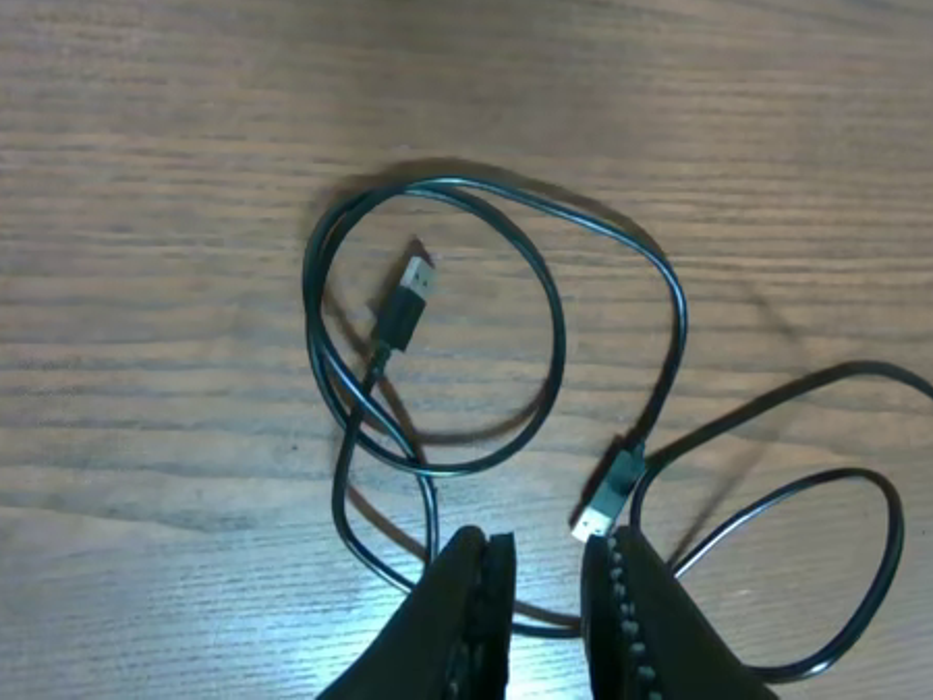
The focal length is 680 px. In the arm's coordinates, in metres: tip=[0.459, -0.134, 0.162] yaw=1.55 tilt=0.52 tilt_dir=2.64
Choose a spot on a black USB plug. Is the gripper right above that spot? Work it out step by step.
Black USB plug: pixel (405, 303)
Spot straight below the gripper: (432, 414)
Gap right in the picture ≈ -0.012 m
Gap up in the picture ≈ 0.042 m
Picture right, in the arm's axes = (cos(yaw), sin(yaw)) = (cos(1.55), sin(1.55)) = (0.021, 1.000)
Picture up, in the arm's axes = (-sin(yaw), cos(yaw)) = (-1.000, 0.021)
Move = gap right * picture right + gap up * picture up = -0.012 * (0.021, 1.000) + 0.042 * (-1.000, 0.021) = (-0.042, -0.011) m
New position = tip + move = (0.459, -0.134) + (-0.042, -0.011) = (0.417, -0.145) m
Distance to move = sqrt((-0.042)^2 + (-0.011)^2) = 0.043 m
Lined up (within 0.02 m)? 0.043 >= 0.02, so no
